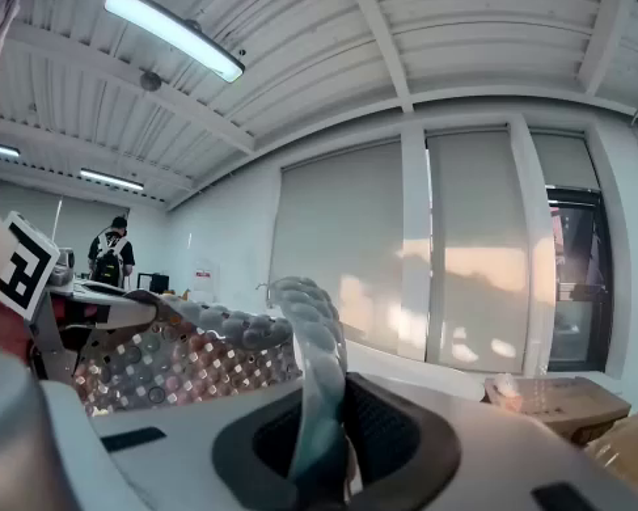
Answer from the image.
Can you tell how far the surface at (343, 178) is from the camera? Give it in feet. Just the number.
6.5
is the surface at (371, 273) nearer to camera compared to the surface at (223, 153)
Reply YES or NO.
YES.
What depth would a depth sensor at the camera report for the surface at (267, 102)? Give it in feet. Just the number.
6.0
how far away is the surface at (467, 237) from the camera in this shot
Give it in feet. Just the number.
4.2
